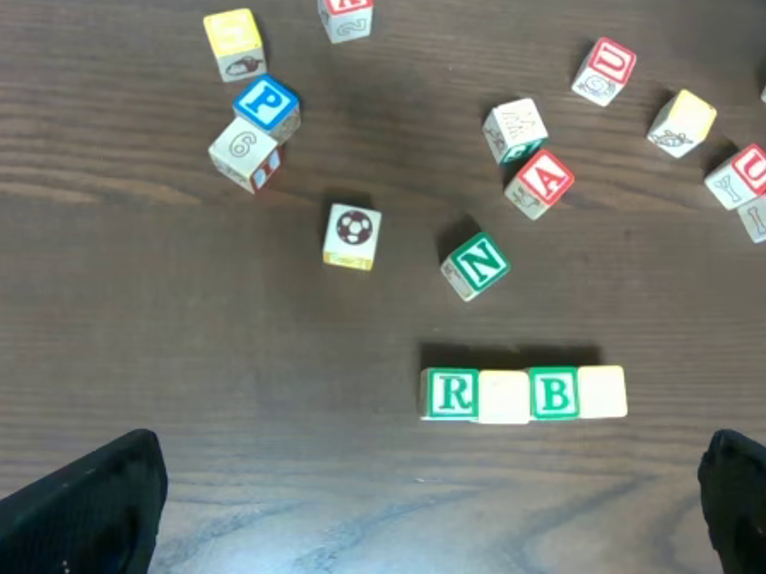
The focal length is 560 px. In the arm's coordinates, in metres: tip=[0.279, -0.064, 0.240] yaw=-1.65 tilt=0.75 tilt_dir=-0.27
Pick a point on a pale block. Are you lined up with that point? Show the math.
Pale block: pixel (505, 385)
Going straight down, the gripper lands at: (350, 434)
Gap right in the image ≈ 0.086 m
Gap up in the image ≈ 0.029 m
Image right, in the arm's axes = (cos(yaw), sin(yaw)) = (cos(-1.65), sin(-1.65)) = (-0.079, -0.997)
Image up, in the arm's axes = (-sin(yaw), cos(yaw)) = (0.997, -0.079)
Move = gap right * image right + gap up * image up = 0.086 * (-0.079, -0.997) + 0.029 * (0.997, -0.079) = (0.022, -0.088) m
New position = tip + move = (0.279, -0.064) + (0.022, -0.088) = (0.301, -0.152) m
Distance to move = sqrt(0.022^2 + (-0.088)^2) = 0.091 m
Lined up (within 0.02 m)? 0.091 >= 0.02, so no
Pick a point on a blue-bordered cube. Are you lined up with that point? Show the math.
Blue-bordered cube: pixel (265, 105)
Going straight down, the gripper lands at: (350, 434)
Gap right in the image ≈ -0.062 m
Gap up in the image ≈ 0.193 m
Image right, in the arm's axes = (cos(yaw), sin(yaw)) = (cos(-1.65), sin(-1.65)) = (-0.079, -0.997)
Image up, in the arm's axes = (-sin(yaw), cos(yaw)) = (0.997, -0.079)
Move = gap right * image right + gap up * image up = -0.062 * (-0.079, -0.997) + 0.193 * (0.997, -0.079) = (0.197, 0.047) m
New position = tip + move = (0.279, -0.064) + (0.197, 0.047) = (0.476, -0.017) m
Distance to move = sqrt(0.197^2 + 0.047^2) = 0.203 m
Lined up (within 0.02 m)? 0.203 >= 0.02, so no
